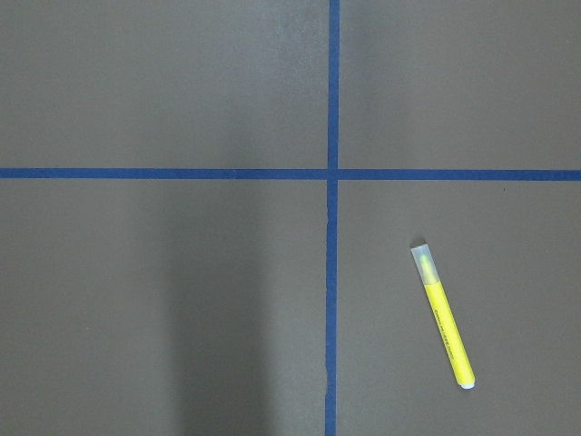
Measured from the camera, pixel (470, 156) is 393mm away.
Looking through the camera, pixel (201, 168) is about 403mm away.
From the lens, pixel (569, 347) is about 384mm away.
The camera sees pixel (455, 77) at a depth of 396mm.
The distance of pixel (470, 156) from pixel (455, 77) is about 77mm.
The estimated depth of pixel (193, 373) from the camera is 397mm.
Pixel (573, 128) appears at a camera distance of 390mm.
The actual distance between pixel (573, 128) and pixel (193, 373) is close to 425mm.
